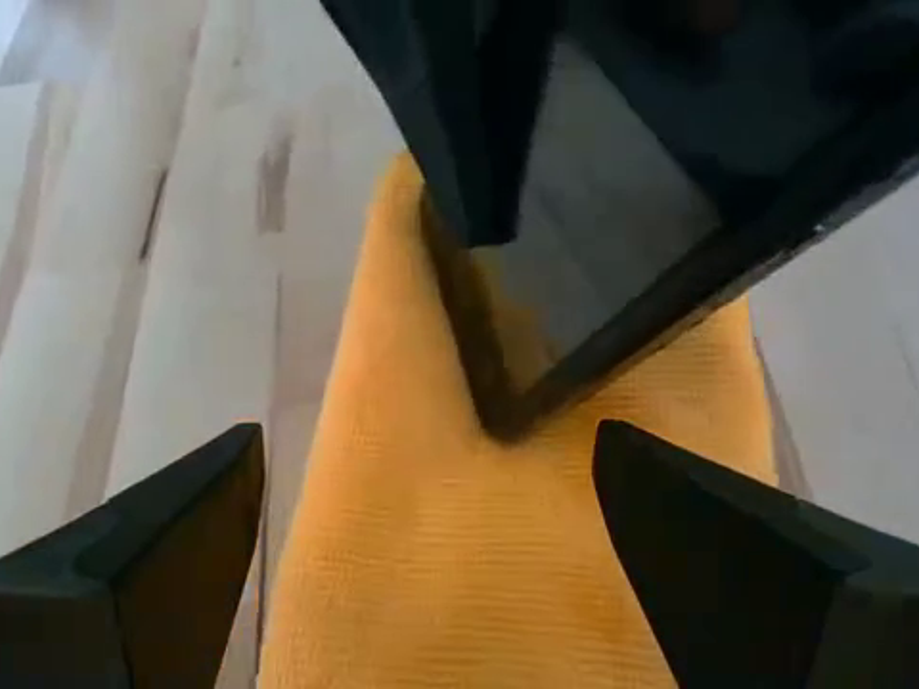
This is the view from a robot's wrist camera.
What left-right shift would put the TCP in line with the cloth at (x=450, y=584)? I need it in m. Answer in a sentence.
That's 0.004 m to the right.
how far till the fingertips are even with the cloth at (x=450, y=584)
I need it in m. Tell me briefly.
Roughly 0.006 m ahead of the tips.
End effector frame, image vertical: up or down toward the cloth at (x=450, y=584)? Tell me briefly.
Down.
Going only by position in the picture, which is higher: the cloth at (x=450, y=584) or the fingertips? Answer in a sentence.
The fingertips are higher in the picture.
